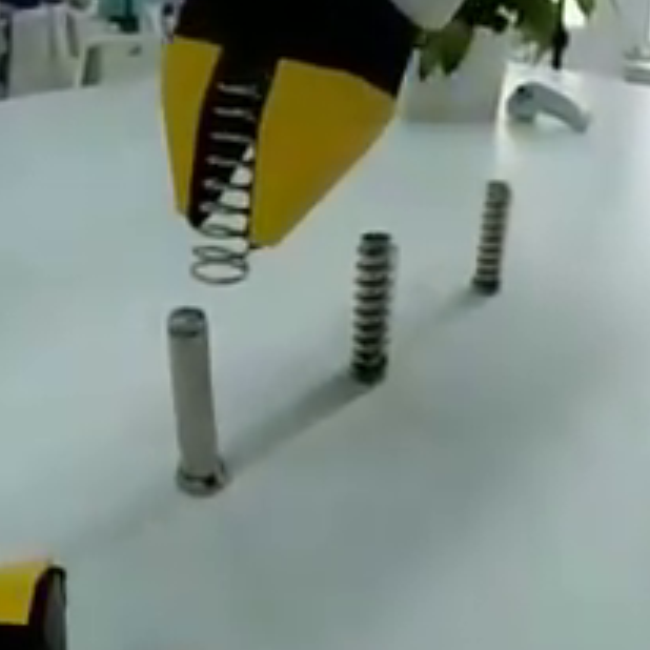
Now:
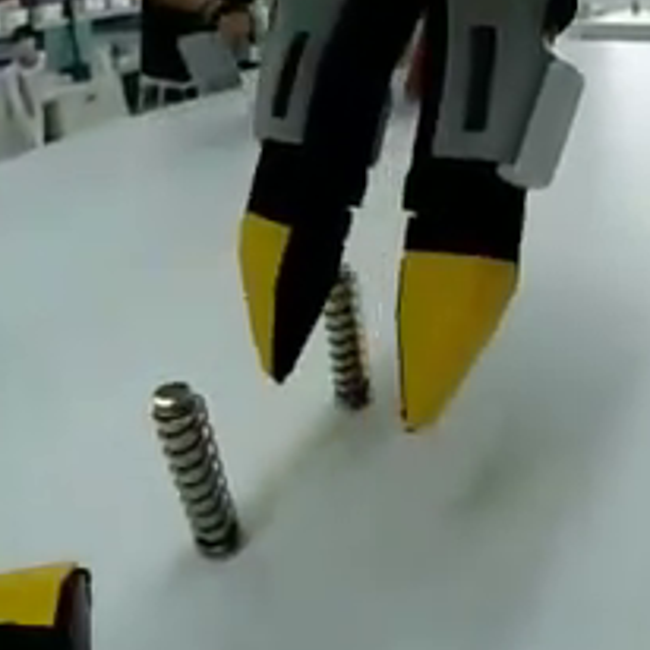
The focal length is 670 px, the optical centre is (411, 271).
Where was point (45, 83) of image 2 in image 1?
[93, 28]
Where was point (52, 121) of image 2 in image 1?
[92, 65]
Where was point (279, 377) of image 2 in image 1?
moved
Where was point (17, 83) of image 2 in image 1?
[65, 23]
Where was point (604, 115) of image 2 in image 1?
[637, 150]
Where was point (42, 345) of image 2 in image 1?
[55, 266]
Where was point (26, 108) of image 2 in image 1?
[70, 49]
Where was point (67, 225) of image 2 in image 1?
[96, 161]
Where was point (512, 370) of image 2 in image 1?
[522, 368]
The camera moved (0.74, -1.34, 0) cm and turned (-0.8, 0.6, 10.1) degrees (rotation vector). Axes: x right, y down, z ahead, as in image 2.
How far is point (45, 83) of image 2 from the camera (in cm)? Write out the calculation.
Same point in image 1: (93, 28)
Lens distortion: too large to triangulate
Depth ≈ 274.3 cm
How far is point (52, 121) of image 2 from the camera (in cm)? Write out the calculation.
Same point in image 1: (92, 65)
Lens distortion: too large to triangulate
Depth ≈ 267.1 cm
